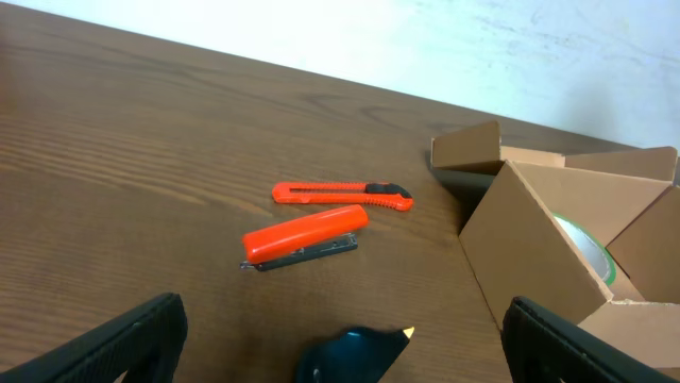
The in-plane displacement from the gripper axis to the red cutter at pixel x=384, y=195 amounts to 4 centimeters right and 9 centimeters down.
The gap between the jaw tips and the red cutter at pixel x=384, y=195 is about 27 centimeters.
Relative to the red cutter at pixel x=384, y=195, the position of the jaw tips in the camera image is lower.
